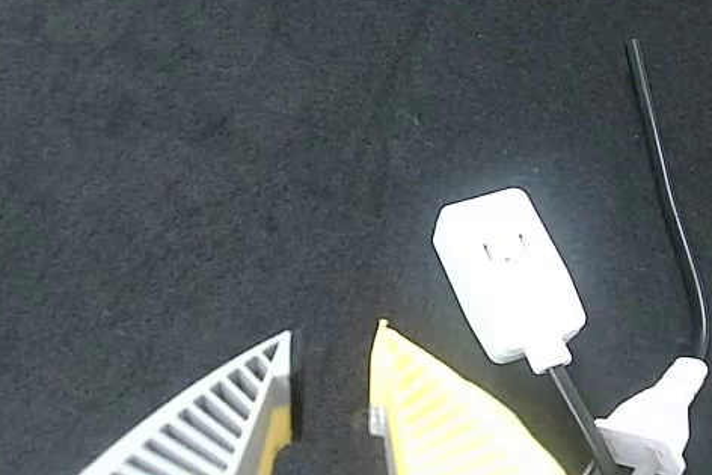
**Project the centers of the plug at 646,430 and the corded socket onto the image's horizontal axis. Which end of the resulting interval, left or right, comes from the corded socket?**
left

**From the camera's view, is the claim 'the plug is not left of the corded socket' mistaken?**
no

**Stitching this image onto the left end of a panorama, would the black cloth at 177,118 sit nearer the stitch line than the far edge?**
no

